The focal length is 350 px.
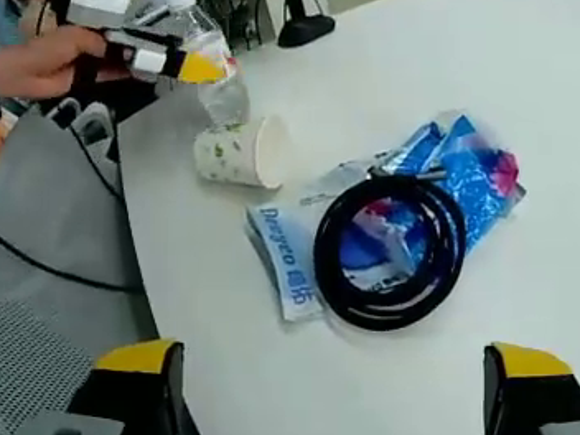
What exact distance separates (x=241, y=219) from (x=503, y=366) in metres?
0.273

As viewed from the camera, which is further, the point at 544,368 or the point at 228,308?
the point at 228,308

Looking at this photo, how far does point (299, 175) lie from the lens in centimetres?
34.5

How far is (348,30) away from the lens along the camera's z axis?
1.687ft

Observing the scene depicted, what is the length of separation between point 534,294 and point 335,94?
0.320 m

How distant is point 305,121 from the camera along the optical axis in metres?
0.393

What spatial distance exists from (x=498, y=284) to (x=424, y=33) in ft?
1.367

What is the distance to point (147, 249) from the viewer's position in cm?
34.1

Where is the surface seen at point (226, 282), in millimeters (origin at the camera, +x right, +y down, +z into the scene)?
(-55, 57, 294)

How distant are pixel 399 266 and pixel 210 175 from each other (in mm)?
202

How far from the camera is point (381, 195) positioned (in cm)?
24.5

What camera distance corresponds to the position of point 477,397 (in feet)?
0.613

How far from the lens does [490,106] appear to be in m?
0.335

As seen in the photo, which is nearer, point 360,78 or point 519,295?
point 519,295

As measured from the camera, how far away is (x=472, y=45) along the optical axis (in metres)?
0.416

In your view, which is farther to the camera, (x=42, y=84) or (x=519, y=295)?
(x=42, y=84)

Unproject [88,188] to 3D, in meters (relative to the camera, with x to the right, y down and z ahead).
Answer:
(-0.248, -0.029, 0.374)

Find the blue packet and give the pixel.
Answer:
(449, 183)
